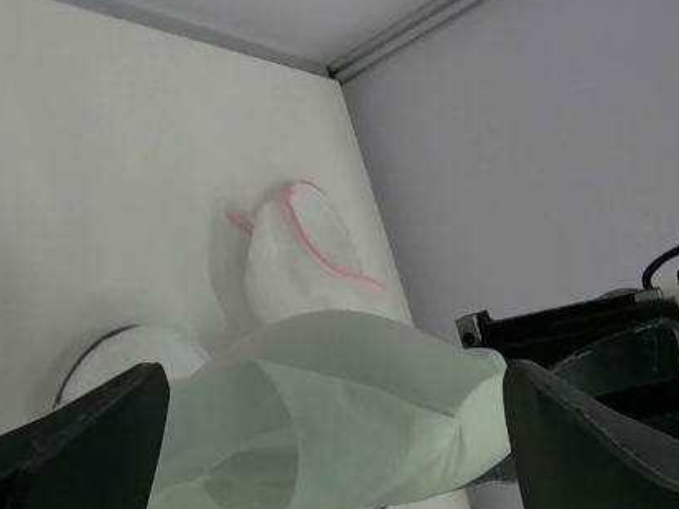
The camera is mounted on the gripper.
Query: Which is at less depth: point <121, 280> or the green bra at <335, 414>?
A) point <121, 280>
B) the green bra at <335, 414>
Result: B
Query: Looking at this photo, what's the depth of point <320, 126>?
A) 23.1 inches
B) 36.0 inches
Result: B
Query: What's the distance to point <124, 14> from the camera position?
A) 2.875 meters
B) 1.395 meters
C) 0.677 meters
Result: C
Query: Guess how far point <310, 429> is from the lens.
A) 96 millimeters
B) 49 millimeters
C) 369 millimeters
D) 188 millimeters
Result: D
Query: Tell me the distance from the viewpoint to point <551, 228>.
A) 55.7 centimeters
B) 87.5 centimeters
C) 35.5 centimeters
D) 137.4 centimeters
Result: B
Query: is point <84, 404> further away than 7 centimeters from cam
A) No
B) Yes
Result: B
